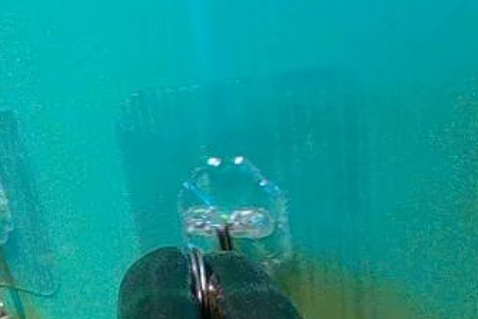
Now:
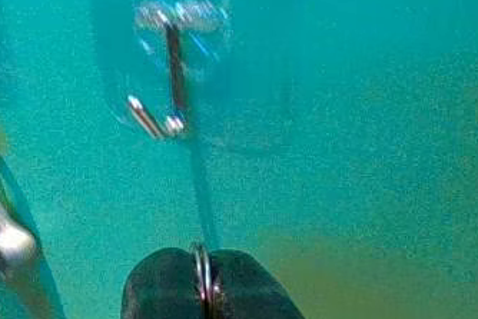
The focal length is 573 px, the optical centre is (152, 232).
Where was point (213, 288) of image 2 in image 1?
on the gripper
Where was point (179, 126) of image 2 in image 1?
out of view
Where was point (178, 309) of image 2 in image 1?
on the gripper
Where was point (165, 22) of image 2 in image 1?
[216, 226]
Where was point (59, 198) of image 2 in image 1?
out of view
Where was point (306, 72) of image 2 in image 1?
[381, 281]
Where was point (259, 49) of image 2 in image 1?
[323, 256]
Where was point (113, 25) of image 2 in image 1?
[160, 227]
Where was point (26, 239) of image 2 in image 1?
out of view
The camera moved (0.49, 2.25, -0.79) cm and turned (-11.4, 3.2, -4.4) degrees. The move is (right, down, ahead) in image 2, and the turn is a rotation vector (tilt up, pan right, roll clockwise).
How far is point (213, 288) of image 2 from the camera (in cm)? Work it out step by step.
Match in image 1: it moves with the camera, so can't triangulate
Depth by eye ≈ 8.8 cm
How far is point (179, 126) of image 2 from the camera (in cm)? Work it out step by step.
Match in image 1: out of view, so can't triangulate
Depth by eye ≈ 13.6 cm
